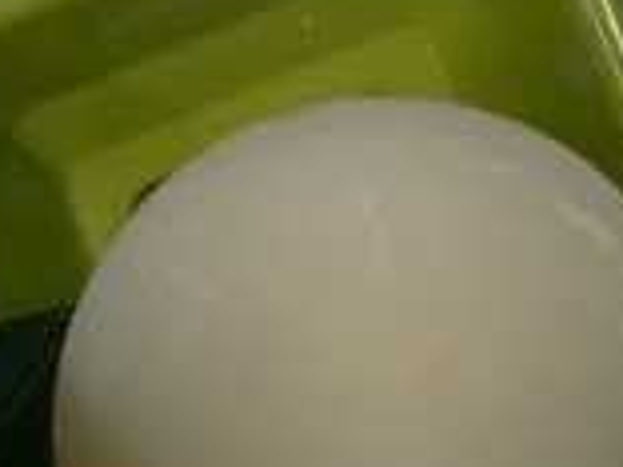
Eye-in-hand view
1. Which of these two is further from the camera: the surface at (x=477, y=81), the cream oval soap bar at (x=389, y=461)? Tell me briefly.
That's the surface at (x=477, y=81).
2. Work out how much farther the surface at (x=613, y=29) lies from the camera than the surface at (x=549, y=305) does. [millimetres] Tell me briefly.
Just about 33 mm.
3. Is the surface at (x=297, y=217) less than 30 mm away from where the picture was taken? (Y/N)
N
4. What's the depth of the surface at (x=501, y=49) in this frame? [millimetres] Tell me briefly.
Looks like 119 mm.
